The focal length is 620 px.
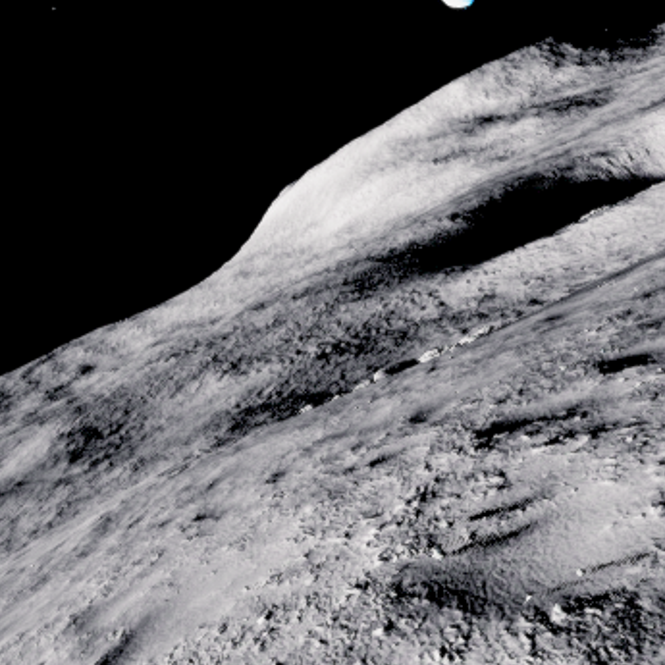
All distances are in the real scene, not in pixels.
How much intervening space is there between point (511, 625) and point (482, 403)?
3.83 m

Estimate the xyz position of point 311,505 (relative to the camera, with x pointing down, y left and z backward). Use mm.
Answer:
(1508, 190, -5127)

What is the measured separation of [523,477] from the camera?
3.28 meters

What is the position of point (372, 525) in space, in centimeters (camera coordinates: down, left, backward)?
(121, -24, -373)

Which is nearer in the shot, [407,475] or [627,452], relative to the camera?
[627,452]

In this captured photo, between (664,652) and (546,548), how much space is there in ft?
2.74

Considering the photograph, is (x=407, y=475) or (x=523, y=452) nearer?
(x=523, y=452)

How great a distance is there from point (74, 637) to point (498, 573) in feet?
13.3

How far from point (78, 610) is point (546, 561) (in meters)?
5.19

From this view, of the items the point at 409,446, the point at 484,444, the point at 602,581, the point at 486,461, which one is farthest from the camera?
the point at 409,446

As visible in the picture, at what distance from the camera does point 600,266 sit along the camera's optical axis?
136ft

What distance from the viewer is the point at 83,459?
2164 inches

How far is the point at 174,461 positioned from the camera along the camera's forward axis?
34.5 metres

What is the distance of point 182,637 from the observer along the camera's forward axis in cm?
338

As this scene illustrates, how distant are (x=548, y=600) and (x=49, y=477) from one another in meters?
59.1

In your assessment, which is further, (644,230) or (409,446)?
(644,230)

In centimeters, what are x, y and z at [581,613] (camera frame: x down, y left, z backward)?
(85, -74, -184)

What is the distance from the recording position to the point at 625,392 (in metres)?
3.99

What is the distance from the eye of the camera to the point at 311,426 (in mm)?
10549

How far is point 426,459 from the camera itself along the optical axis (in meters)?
4.69

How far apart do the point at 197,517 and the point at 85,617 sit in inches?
88.1

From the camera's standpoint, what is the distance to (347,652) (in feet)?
7.41

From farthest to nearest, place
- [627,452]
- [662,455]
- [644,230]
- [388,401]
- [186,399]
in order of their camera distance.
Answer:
[186,399], [644,230], [388,401], [627,452], [662,455]
